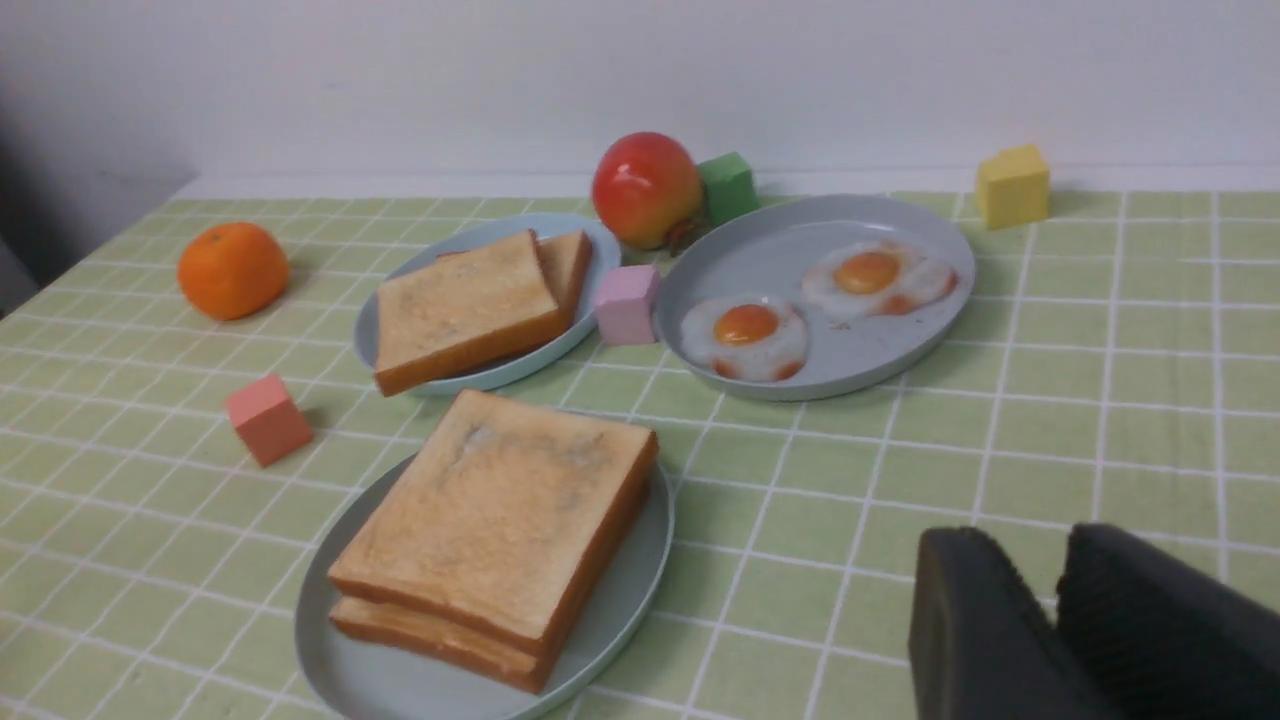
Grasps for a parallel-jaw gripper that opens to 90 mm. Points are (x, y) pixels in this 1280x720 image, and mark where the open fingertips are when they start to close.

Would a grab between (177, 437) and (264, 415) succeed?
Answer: No

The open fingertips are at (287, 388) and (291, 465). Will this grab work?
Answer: Yes

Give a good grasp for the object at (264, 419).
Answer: [[234, 453], [319, 406]]

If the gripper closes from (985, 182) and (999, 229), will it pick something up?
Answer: Yes

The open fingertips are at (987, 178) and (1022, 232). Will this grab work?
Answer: Yes

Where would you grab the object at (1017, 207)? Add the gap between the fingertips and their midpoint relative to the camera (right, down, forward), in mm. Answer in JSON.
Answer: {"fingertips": [[962, 212], [1059, 192]], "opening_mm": 57, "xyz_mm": [217, -108, 562]}

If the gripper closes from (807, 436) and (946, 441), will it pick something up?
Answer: No

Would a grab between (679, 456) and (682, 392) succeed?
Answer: No

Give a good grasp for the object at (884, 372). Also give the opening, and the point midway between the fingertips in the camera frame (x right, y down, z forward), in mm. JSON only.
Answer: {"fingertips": [[818, 369], [861, 425]], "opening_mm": 51, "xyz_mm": [94, 10, 475]}

